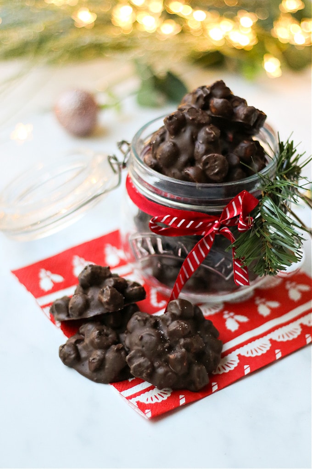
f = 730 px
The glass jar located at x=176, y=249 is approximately four inches in width.
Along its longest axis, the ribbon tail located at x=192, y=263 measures two inches.
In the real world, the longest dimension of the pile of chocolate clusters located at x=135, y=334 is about four inches.
